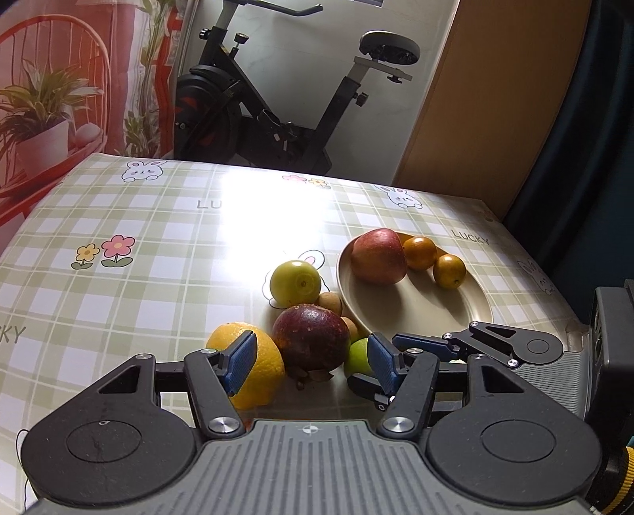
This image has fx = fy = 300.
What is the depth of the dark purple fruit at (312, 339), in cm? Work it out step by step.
Physical size ≈ 6.0 cm
Opposite edges: (298, 304), (328, 379)
Apparent size = √((328 - 298)² + (379 - 304)²) = 81 px
Depth = focal length × physical size / apparent size = 300 × 6.0 / 81 = 22.2 cm
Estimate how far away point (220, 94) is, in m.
0.981
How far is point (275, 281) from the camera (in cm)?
26.3
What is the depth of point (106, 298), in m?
0.237
